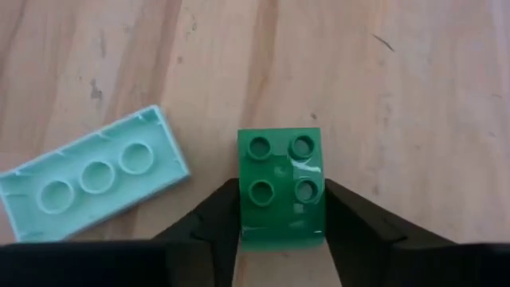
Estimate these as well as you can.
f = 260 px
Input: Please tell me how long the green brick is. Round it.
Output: 4 cm
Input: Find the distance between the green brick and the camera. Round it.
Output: 10 cm
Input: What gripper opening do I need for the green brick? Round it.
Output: 3 cm
